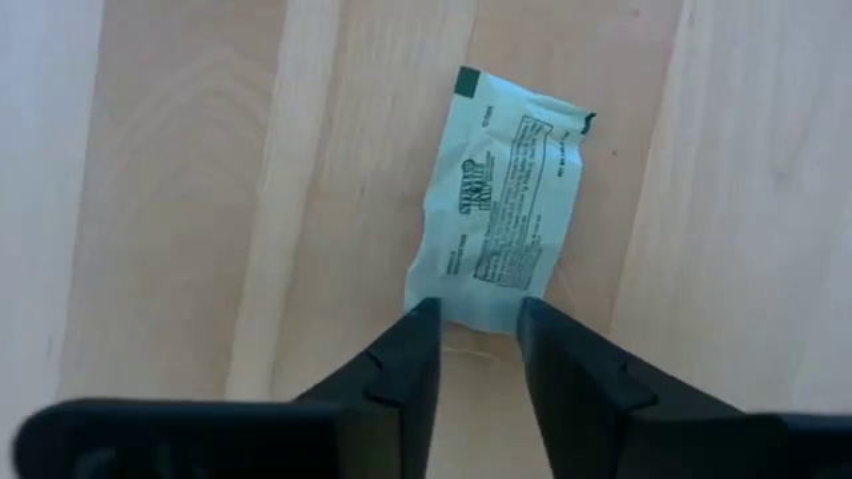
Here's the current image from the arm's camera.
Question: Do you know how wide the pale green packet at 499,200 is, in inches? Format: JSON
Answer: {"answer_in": 1.1}

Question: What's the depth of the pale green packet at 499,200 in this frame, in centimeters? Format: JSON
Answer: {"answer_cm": 8.3}

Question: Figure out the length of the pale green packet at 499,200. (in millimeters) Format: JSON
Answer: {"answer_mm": 48}

